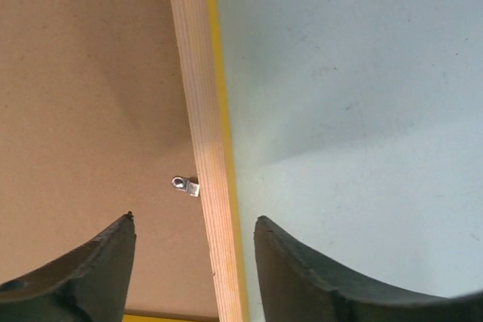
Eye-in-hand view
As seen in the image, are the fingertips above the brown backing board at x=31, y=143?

No.

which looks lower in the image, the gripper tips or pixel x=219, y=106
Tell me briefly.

The gripper tips are lower in the image.

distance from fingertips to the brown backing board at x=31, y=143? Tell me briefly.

Around 122mm, I'd say.

